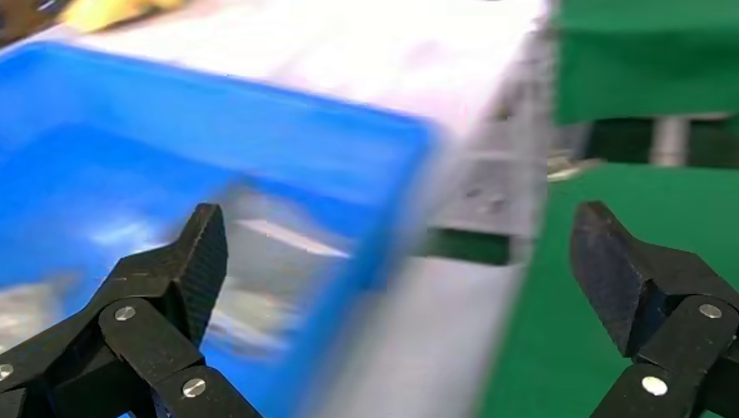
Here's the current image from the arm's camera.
The distance between the lens and the surface at x=335, y=66 is 55 centimeters.
The distance between the lens and the surface at x=381, y=18 is 60 centimeters.
The distance from the camera to the surface at x=373, y=40 is 57 centimeters.
The surface at x=361, y=46 is at a depth of 57 centimeters.
